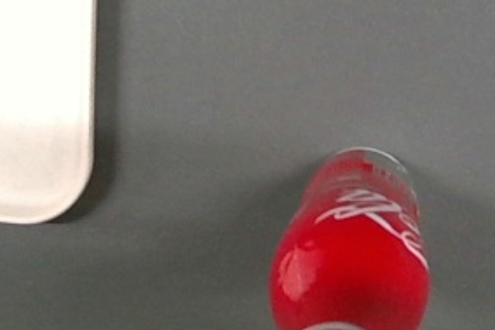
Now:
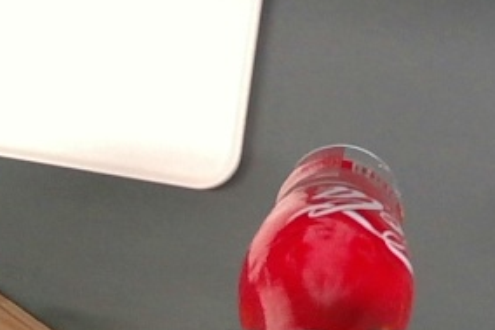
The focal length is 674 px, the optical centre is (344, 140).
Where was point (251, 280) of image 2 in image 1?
moved
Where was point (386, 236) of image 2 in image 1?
moved
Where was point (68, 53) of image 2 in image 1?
out of view
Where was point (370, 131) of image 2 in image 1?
[315, 103]
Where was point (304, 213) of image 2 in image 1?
moved
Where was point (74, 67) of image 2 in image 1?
out of view
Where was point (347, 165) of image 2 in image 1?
moved
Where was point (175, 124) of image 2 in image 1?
out of view
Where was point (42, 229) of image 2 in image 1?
out of view
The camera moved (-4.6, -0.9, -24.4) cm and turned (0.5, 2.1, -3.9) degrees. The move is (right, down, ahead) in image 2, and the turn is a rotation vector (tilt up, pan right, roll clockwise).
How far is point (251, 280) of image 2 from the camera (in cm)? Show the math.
Match in image 1: it moved, so can't triangulate
Depth by eye ≈ 17.9 cm
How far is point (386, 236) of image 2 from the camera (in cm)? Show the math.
Match in image 1: it moved, so can't triangulate
Depth by eye ≈ 18.7 cm
